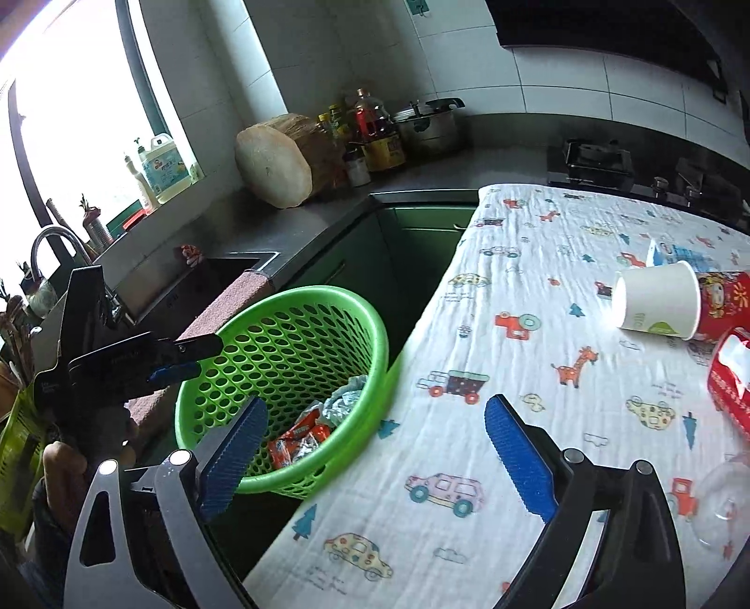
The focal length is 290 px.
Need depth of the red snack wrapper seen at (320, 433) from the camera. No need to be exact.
39cm

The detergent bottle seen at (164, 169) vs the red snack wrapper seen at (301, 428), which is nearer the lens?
the red snack wrapper

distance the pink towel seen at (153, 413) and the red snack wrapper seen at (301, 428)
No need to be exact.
25cm

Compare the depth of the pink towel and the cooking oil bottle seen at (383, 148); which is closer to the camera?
the pink towel

